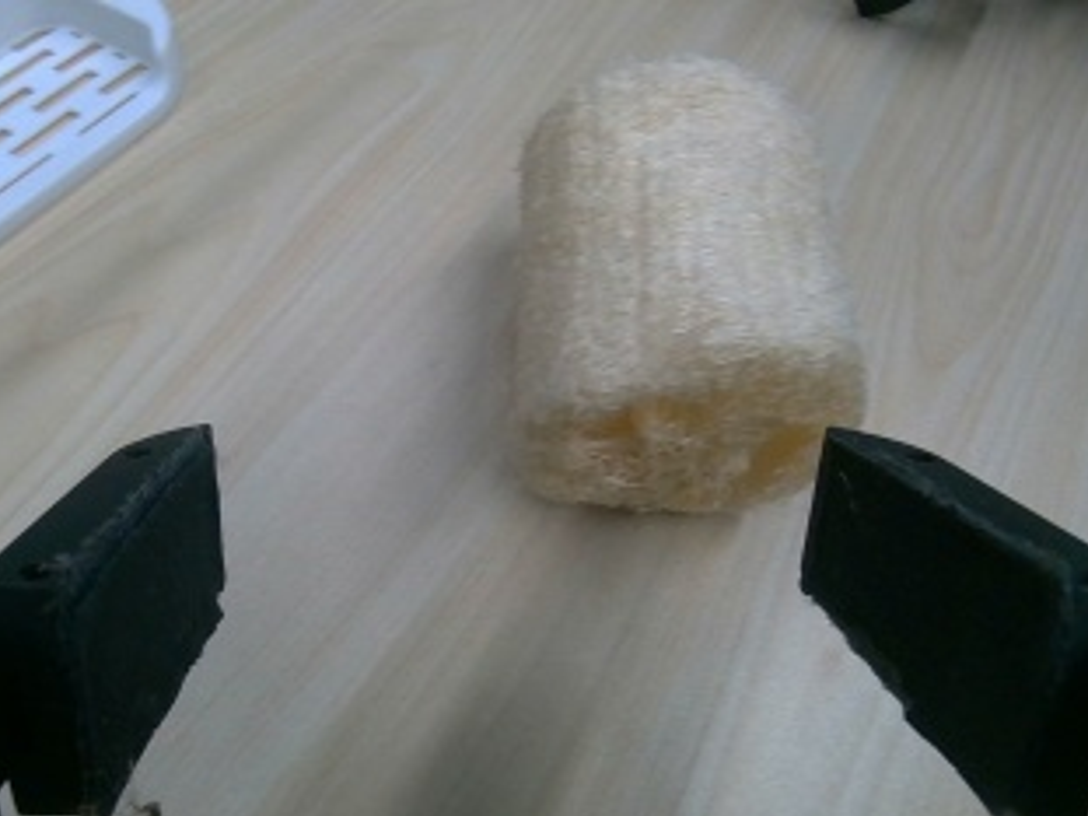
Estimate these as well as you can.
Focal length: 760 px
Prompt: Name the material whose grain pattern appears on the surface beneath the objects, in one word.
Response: Wood

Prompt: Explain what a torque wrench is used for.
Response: A torque wrench is used to tighten a bolt or nut to a specific torque.

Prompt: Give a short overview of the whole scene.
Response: A pale, fibrous loofah lies on a light wood-grain surface between two dark gripper jaws. Part of a white slotted plastic item shows in the top left corner, and a small piece of something black is at the top right.

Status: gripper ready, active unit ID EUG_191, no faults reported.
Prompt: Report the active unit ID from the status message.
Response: EUG_191

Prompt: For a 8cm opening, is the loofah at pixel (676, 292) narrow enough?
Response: Yes.

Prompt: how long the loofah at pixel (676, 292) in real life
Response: 8.7cm.

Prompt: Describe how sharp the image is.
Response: Slightly blurry and soft

